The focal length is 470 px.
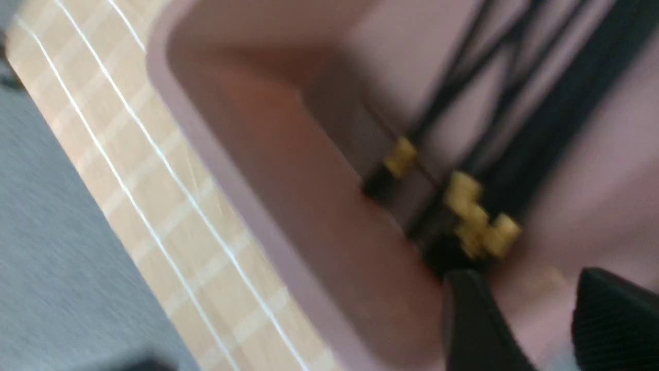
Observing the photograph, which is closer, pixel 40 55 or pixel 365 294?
pixel 365 294

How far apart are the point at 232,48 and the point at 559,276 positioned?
0.204 metres

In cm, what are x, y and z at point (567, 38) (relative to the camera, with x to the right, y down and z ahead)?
(12.0, -8.2, 24.7)

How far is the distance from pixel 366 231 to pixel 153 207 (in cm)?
18.9

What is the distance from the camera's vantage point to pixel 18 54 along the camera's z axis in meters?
0.443

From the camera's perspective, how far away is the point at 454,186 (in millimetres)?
260

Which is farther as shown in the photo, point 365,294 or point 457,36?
point 457,36

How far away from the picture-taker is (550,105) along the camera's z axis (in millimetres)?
245

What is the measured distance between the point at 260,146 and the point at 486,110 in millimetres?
128

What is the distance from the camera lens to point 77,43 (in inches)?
16.09

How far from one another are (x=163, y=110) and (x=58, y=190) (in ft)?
4.072

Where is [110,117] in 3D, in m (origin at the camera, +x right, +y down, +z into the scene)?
(-0.187, -0.063, 0.385)

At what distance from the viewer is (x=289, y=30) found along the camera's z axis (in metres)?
0.259

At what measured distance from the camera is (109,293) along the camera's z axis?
4.191 feet

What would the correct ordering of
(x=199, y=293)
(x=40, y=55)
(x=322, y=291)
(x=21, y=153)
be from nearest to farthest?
1. (x=322, y=291)
2. (x=199, y=293)
3. (x=40, y=55)
4. (x=21, y=153)

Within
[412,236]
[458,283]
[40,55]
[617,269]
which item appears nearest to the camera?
[458,283]

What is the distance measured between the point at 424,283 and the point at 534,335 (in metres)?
0.093

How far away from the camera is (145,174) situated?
364 millimetres

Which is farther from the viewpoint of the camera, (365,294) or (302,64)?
(302,64)

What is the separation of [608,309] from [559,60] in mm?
193

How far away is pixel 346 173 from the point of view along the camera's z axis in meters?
0.284

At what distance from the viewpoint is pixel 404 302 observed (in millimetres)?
224

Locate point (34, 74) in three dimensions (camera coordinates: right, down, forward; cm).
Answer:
(-28.0, -10.9, 43.0)
